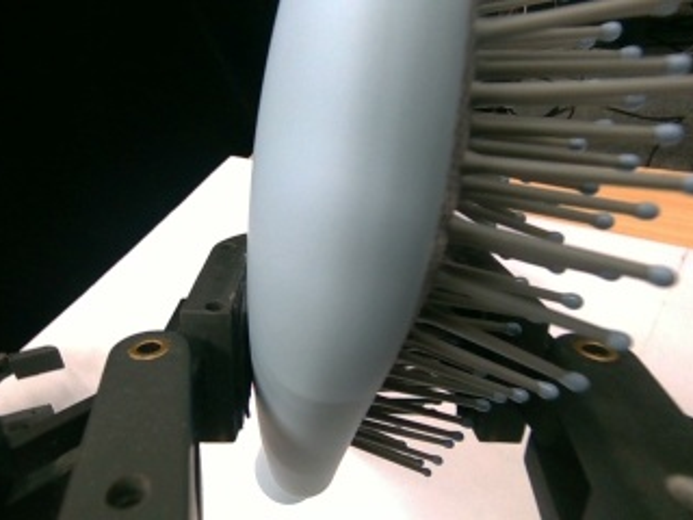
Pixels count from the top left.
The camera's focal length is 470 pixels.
the spot at pixel (516, 421) depth estimate - 0.09 metres.
the spot at pixel (55, 111) camera distance - 0.97 metres.
direct distance the spot at pixel (124, 204)–the spot at pixel (148, 180) - 0.09 metres.
